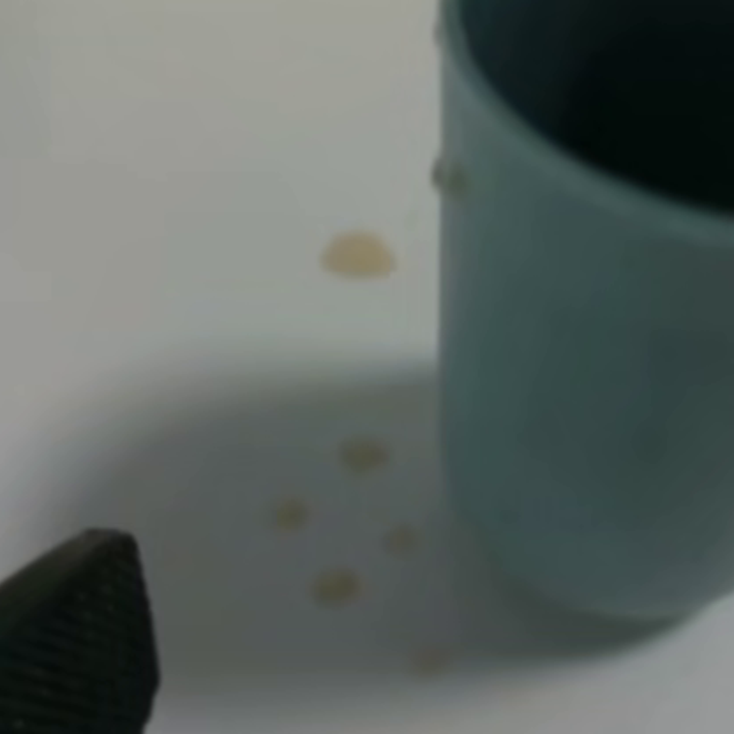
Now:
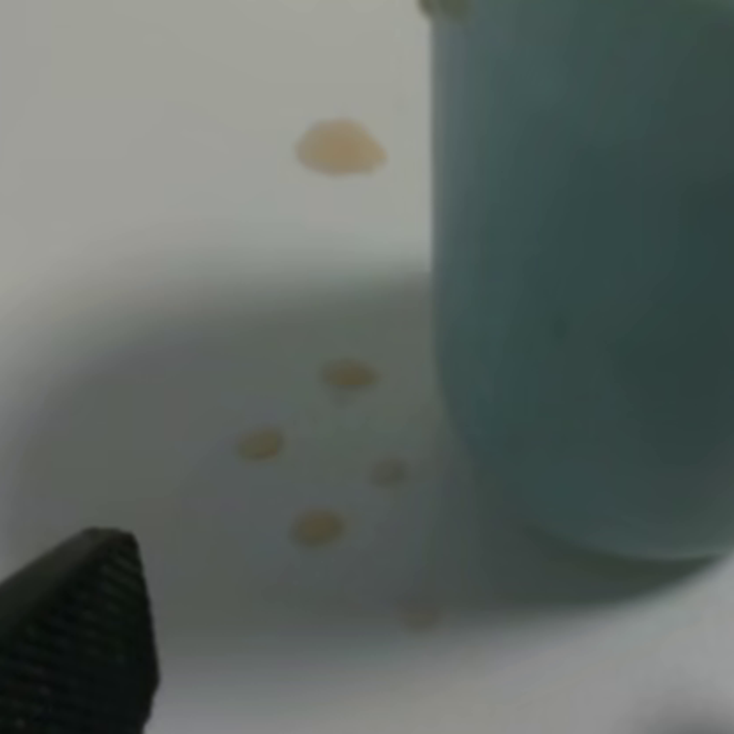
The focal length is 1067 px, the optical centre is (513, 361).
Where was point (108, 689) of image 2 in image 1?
on the gripper
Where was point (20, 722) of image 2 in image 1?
on the gripper
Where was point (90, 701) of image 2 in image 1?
on the gripper
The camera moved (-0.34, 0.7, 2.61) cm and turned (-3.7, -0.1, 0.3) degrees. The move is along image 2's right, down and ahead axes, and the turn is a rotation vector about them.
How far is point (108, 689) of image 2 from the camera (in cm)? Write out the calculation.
Match in image 1: it moves with the camera, so can't triangulate
Depth by eye ≈ 9.1 cm
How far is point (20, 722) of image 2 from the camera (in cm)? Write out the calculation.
Match in image 1: it moves with the camera, so can't triangulate
Depth by eye ≈ 8.3 cm
